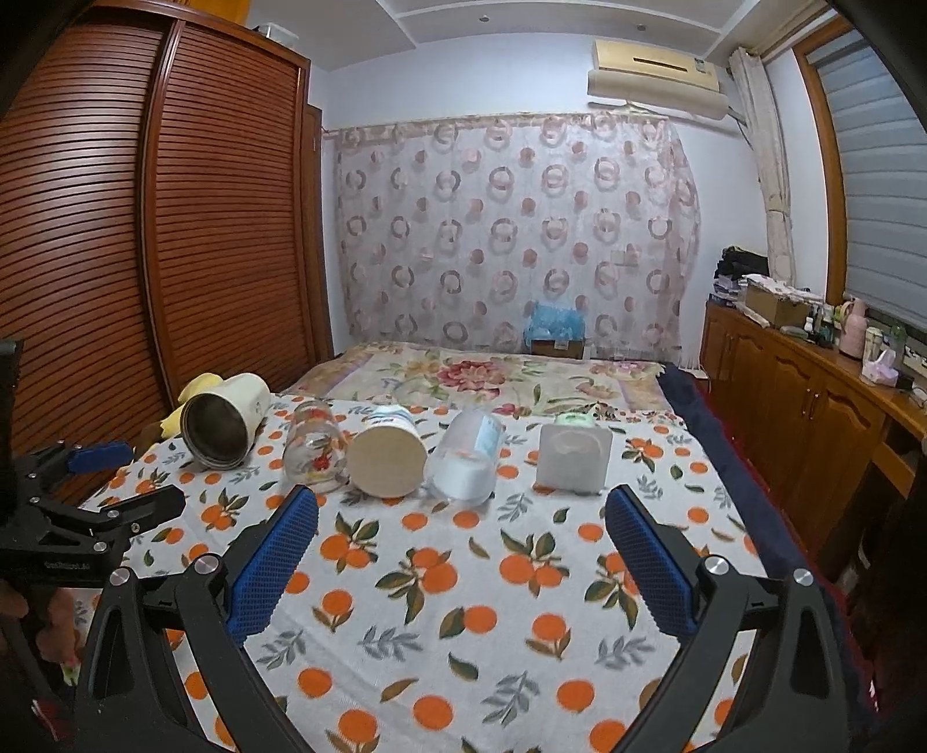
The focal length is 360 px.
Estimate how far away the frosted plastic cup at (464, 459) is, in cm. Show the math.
Physical size ~ 8.9 cm
Edges: (453, 501), (478, 409)
Size in pixels = sqrt((478 - 453)**2 + (501 - 409)**2) = 95 px
Distance from the camera = focal length * physical size / size in pixels = 360 * 8.9 / 95 = 33.7 cm
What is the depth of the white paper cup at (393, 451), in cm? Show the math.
Physical size ~ 6.8 cm
Edges: (346, 451), (426, 451)
Size in pixels = 426 - 346 = 80 px
Distance from the camera = focal length * physical size / size in pixels = 360 * 6.8 / 80 = 30.6 cm
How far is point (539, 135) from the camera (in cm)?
169.2
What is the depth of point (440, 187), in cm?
194.9
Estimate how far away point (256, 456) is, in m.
0.361
